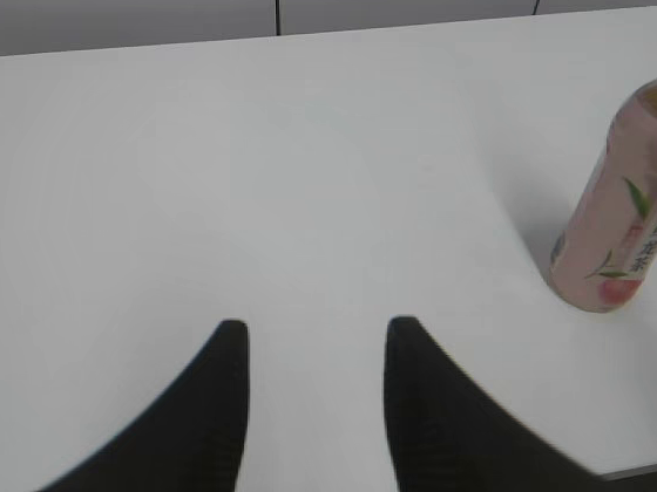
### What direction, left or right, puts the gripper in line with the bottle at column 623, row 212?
right

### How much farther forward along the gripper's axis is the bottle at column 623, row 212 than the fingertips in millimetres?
235

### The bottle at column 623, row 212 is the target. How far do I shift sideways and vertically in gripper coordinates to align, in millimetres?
right: 194 / down: 66

